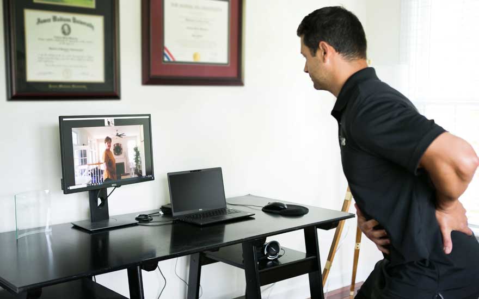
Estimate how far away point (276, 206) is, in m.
2.820
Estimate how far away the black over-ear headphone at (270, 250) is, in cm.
274.0
